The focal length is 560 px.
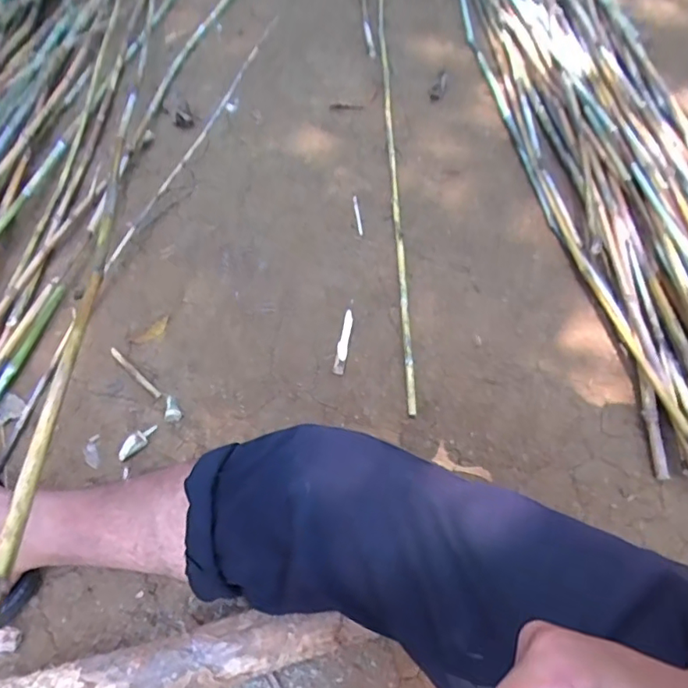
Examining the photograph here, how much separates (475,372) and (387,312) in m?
0.181

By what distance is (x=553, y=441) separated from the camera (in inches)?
32.11

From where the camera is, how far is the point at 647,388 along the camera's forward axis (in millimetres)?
827

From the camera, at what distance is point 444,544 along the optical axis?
1.441 ft

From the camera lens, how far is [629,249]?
1.006 m

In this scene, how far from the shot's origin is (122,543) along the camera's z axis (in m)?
0.564

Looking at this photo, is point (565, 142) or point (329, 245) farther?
point (565, 142)

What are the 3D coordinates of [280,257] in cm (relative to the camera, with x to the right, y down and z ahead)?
(-11.9, -16.3, 105.2)

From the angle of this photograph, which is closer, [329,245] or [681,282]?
[681,282]

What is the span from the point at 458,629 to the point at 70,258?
34.09 inches

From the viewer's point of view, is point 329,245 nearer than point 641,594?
No

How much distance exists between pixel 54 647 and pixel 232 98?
1.171m

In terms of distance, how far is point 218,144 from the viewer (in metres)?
1.280

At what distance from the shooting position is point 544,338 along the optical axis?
96.9 centimetres

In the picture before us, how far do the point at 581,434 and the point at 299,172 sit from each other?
2.625 ft

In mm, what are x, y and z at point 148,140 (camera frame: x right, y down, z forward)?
(-426, -443, 1226)

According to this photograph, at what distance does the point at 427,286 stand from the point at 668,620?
71.5 centimetres

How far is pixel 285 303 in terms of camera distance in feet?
3.181

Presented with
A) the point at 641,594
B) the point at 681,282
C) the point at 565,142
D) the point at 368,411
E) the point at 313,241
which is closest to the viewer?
the point at 641,594

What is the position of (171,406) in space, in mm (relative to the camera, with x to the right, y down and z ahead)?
(-248, 89, 807)

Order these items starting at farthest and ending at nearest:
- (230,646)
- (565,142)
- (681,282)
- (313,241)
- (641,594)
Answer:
(565,142), (313,241), (681,282), (230,646), (641,594)

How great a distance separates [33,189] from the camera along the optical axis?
1.096m

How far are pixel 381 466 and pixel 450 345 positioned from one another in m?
0.507
